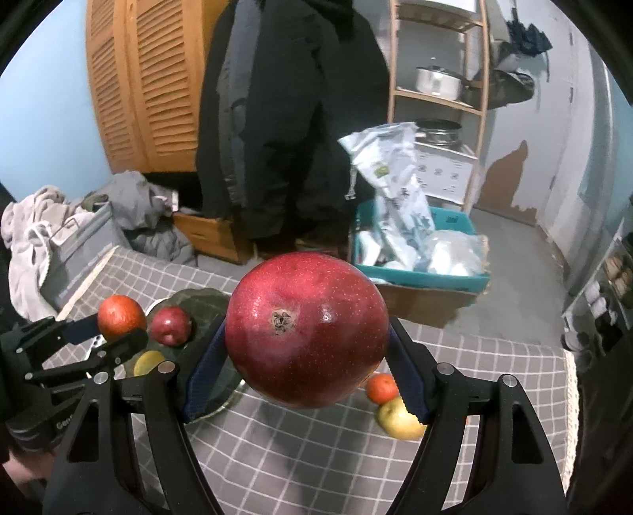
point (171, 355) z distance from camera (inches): 14
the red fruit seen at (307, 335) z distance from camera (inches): 3
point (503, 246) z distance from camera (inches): 43
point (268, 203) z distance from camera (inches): 24
